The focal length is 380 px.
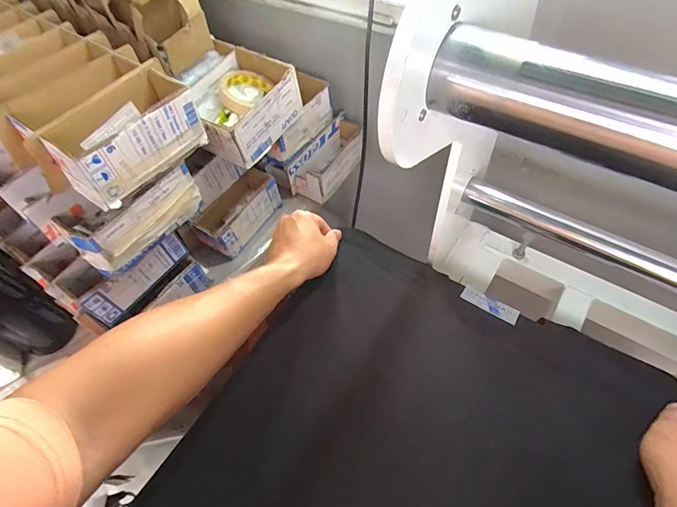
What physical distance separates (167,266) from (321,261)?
0.277m

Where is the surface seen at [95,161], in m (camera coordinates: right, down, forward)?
(-0.255, -0.097, 0.400)

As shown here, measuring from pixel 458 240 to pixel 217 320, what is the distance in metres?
0.462

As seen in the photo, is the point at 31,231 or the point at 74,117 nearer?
the point at 74,117

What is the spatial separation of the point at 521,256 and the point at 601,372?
24.9 cm

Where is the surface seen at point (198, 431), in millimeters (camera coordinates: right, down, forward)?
(-151, 193, 413)

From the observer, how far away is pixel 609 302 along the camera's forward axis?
614mm

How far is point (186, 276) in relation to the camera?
1.994 feet

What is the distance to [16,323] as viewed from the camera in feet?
1.853

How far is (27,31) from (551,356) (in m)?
0.912

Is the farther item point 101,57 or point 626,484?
point 101,57

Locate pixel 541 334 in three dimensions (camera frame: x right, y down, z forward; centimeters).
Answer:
(24.2, 9.7, 45.4)

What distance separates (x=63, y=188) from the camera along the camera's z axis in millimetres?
479

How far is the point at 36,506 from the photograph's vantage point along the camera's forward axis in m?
0.217

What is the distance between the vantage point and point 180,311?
1.141ft

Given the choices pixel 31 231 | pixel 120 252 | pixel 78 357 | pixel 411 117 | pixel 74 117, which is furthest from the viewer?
pixel 31 231

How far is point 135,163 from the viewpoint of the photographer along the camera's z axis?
1.437 feet

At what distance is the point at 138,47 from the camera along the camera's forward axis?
22.36 inches

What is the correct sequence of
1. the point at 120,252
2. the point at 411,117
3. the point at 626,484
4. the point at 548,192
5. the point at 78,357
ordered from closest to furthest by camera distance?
1. the point at 411,117
2. the point at 78,357
3. the point at 626,484
4. the point at 120,252
5. the point at 548,192

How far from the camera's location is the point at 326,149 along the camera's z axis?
81.1 cm

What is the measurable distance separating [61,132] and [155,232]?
5.92 inches

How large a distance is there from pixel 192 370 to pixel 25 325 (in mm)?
428
